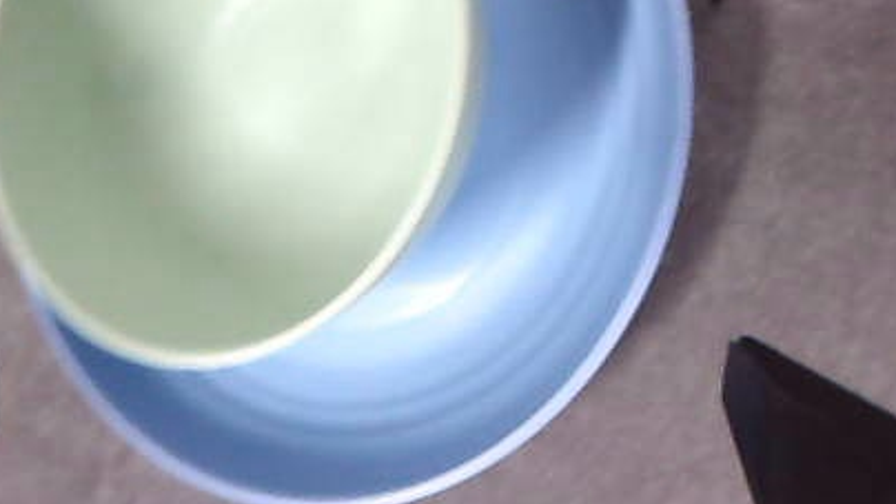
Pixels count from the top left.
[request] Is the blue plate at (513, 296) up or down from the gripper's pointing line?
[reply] down
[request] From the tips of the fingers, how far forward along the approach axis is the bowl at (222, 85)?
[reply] roughly 17.2 cm
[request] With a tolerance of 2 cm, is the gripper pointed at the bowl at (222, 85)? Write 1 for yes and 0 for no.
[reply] 0
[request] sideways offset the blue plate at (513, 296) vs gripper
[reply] right 3.8 cm
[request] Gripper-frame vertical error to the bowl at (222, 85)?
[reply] down 2.0 cm
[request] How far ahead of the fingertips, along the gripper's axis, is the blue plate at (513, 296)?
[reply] roughly 11.0 cm
